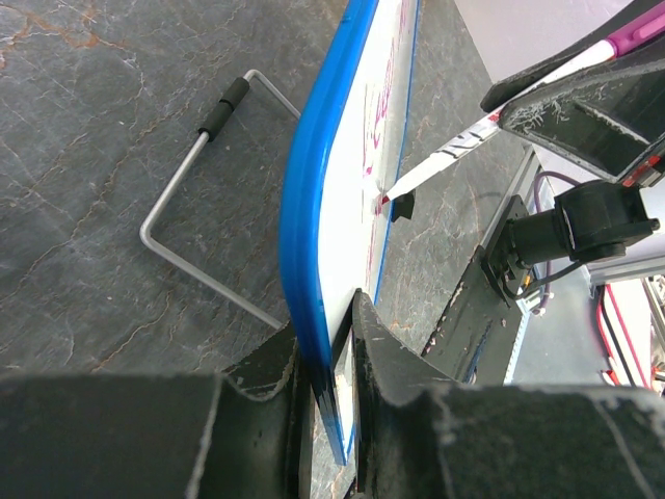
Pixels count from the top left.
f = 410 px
(1) Approach-axis distance from fingertips to the marker @ [647, 26], please.
A) 17.7 centimeters
B) 11.3 centimeters
Solution: B
(2) The marker @ [647, 26]: left or right of the hand?
A) left
B) right
Solution: B
